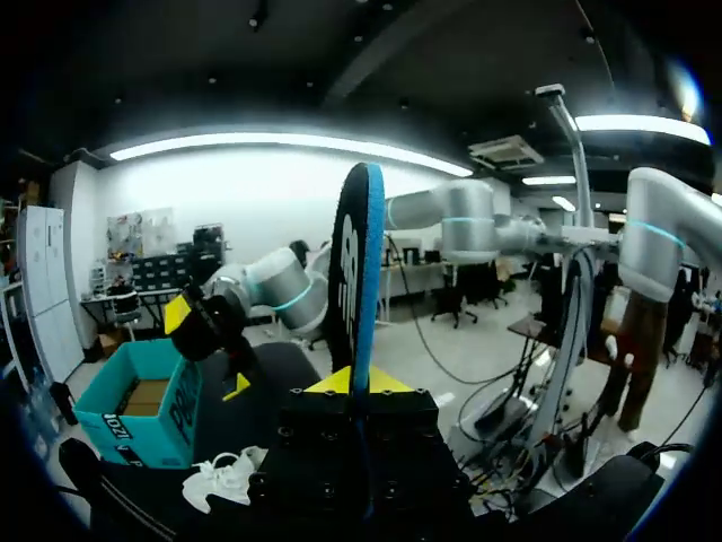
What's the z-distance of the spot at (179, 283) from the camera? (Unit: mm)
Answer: Its depth is about 2145 millimetres.
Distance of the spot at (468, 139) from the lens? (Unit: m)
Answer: The camera is 3.58 metres from the spot at (468, 139).
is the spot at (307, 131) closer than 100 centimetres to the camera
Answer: no
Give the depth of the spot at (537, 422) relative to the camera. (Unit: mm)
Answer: Close to 609 millimetres.
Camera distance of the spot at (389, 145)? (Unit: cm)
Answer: About 307 centimetres from the camera.
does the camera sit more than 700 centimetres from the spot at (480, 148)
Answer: no
